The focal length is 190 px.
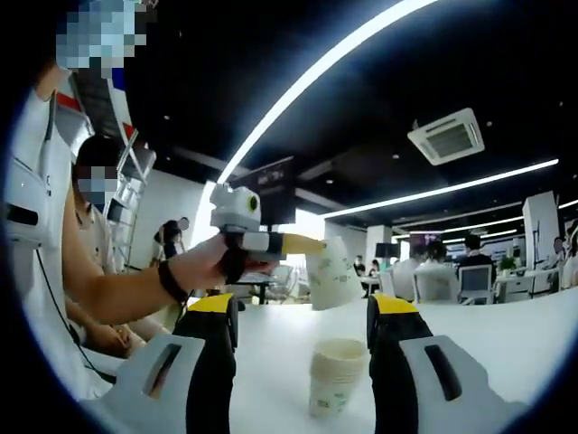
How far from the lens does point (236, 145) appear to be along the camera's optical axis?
3.52 m

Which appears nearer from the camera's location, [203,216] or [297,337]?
[297,337]

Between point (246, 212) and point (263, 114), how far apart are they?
290.0 centimetres

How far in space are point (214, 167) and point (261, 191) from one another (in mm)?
3720

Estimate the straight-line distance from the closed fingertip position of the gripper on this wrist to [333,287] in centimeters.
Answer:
8.1

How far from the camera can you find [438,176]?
3384mm

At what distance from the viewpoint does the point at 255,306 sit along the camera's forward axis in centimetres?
79.6

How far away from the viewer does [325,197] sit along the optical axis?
563.3 centimetres

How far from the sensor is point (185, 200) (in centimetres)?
450.2

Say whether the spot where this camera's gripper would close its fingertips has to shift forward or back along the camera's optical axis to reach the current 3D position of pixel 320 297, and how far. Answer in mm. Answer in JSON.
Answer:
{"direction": "forward", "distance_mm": 73}

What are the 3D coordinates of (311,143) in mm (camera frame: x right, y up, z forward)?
(226, 1259, 3413)

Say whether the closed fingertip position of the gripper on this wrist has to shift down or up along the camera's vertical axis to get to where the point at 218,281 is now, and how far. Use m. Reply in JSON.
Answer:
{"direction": "down", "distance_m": 0.056}

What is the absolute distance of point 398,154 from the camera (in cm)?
314.4

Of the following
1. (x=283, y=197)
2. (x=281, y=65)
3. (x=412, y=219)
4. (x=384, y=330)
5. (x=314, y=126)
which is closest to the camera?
(x=384, y=330)

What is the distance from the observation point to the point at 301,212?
631.6 centimetres

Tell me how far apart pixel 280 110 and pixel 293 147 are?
1523mm

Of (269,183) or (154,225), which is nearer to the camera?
(269,183)

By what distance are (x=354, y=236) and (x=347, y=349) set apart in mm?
7003

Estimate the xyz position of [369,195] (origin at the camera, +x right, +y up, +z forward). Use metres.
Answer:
(1.957, 0.417, 5.029)

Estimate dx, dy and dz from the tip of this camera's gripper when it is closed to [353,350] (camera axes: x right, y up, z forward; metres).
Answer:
(0.060, -0.127, 0.066)

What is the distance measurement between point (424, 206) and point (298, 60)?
5.09 metres

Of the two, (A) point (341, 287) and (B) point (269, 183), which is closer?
(A) point (341, 287)

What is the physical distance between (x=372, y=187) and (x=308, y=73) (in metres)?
3.61

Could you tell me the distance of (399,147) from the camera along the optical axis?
297.2cm

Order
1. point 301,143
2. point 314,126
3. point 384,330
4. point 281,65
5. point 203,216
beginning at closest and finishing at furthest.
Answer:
point 384,330, point 281,65, point 314,126, point 301,143, point 203,216

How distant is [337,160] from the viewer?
12.407 ft

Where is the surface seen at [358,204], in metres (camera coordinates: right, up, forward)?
(1.830, 0.188, 5.736)
